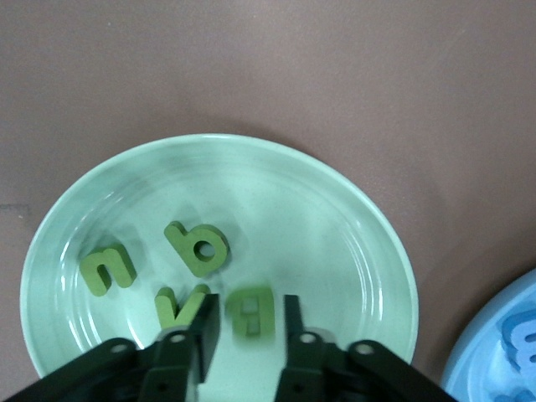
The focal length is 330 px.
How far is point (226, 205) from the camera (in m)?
0.169
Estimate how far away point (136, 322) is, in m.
0.188
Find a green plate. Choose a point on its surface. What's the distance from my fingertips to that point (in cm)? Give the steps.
Where the fingertips would meet: at (250, 327), depth ≈ 16.4 cm
Green plate: at (310, 238), depth ≈ 17.3 cm
Forward = object depth - fingertip depth = 17.3 - 16.4 = 0.9 cm
Right of the fingertips ≈ 3.1 cm
Down from the fingertips ≈ -4.4 cm
Straight-line distance = √(forward² + right² + down²) = √(0.9² + 3.1² + (-4.4)²) = 5.5 cm
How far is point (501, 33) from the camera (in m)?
0.153
